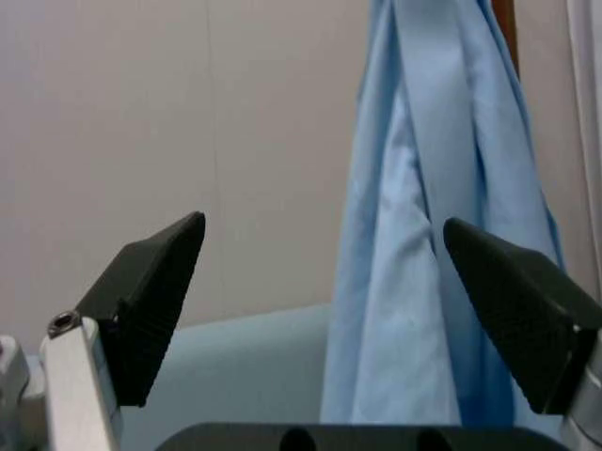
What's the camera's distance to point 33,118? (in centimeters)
approximately 60.3 centimeters
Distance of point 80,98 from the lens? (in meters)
approximately 0.626 meters
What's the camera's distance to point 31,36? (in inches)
approximately 23.9 inches
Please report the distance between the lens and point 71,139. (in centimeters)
approximately 61.8 centimeters
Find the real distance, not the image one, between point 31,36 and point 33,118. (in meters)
approximately 0.126 meters
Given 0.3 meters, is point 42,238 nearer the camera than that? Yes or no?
no
